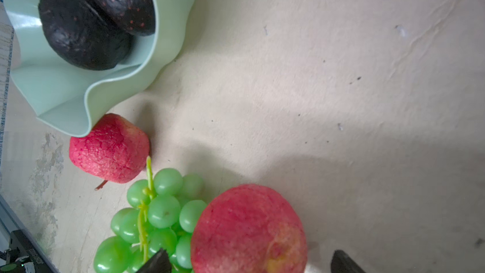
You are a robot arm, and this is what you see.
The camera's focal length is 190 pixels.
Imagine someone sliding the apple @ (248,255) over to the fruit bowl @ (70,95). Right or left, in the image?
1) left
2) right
1) left
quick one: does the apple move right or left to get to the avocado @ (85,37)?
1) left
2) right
1) left
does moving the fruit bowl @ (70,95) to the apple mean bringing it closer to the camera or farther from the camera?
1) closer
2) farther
1) closer
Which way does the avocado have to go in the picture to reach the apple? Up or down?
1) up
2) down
2) down
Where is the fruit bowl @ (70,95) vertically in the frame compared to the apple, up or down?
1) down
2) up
2) up
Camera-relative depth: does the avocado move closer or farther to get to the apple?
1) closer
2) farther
1) closer
